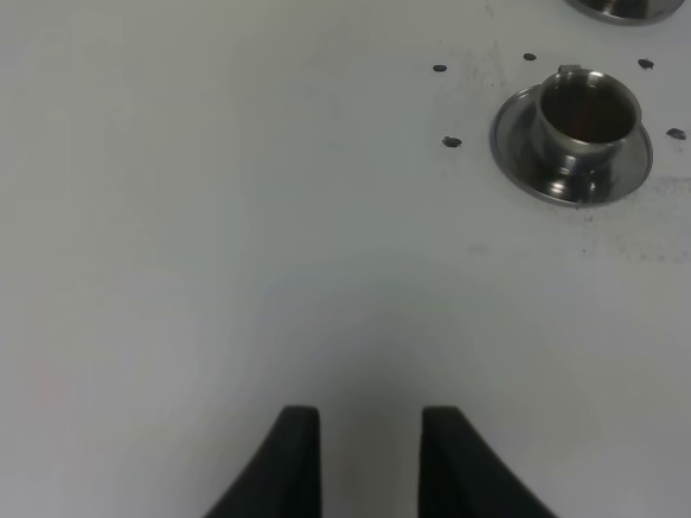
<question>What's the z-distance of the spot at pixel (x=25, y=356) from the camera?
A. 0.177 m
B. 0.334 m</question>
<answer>B</answer>
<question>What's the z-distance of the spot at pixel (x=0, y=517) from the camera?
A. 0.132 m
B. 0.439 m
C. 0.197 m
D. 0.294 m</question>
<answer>D</answer>
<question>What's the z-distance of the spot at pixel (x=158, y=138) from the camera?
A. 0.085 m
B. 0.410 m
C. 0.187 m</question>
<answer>B</answer>
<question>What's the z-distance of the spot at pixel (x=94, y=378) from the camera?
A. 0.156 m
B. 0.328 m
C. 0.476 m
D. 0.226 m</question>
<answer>B</answer>
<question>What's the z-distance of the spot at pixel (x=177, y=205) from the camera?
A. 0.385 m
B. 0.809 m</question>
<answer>A</answer>
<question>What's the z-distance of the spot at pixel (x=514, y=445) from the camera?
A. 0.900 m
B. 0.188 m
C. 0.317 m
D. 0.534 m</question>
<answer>C</answer>
